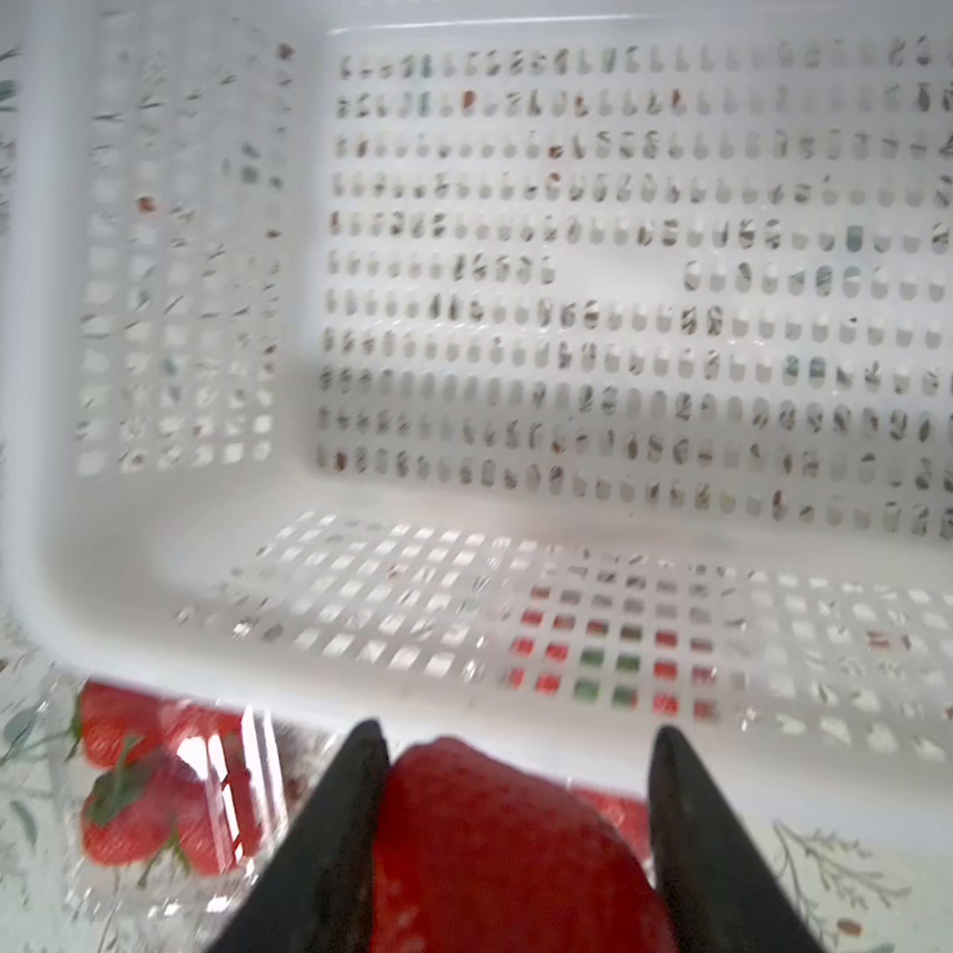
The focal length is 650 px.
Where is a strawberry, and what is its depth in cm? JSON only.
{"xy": [514, 892], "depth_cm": 6.8}
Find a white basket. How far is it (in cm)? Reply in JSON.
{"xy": [694, 301], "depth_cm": 25.4}
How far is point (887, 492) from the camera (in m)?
0.239
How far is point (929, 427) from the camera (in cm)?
23.7
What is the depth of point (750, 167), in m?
0.250
